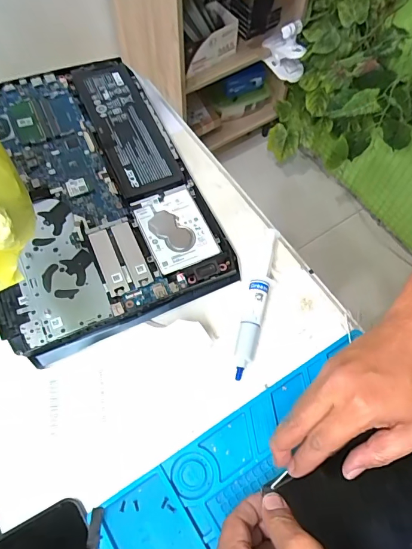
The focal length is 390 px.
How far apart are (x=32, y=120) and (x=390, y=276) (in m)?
1.147

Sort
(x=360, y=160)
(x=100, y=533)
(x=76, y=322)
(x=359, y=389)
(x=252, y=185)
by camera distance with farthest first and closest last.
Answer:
1. (x=252, y=185)
2. (x=360, y=160)
3. (x=76, y=322)
4. (x=100, y=533)
5. (x=359, y=389)

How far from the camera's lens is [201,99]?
1.300 meters

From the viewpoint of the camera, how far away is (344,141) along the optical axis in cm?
107.1

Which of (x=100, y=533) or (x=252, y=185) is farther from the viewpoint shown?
(x=252, y=185)

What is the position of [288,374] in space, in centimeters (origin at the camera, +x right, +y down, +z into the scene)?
(8.4, 10.2, 39.3)

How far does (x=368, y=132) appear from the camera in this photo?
1.087 meters

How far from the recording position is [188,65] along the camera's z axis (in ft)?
3.566

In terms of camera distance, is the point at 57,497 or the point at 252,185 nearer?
the point at 57,497

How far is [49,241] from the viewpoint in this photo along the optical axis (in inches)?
17.15

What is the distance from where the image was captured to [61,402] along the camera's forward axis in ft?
1.253

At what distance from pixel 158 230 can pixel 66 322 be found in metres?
0.138

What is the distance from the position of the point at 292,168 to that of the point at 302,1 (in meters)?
0.487

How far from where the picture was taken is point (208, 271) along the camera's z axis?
0.418 meters

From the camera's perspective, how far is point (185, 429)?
0.372m

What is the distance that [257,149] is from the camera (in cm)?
148.9

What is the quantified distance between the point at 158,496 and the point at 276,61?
1.183m

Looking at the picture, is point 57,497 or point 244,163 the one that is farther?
point 244,163

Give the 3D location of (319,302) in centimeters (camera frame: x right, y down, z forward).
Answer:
(12.4, 3.1, 43.0)

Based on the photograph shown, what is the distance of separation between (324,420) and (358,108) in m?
0.796

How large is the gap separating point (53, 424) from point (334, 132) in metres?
1.149

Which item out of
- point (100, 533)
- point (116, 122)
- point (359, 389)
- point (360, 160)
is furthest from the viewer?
point (360, 160)

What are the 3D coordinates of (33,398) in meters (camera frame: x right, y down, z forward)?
(-0.172, 0.124, 0.382)
